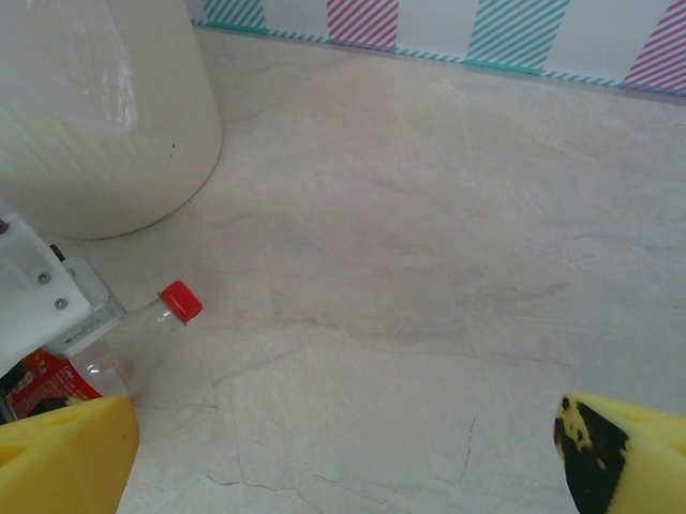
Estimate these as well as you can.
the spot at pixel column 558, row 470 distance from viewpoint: 28.2cm.
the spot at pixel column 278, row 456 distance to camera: 29.6cm.
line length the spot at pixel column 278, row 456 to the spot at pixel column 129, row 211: 24.2cm.
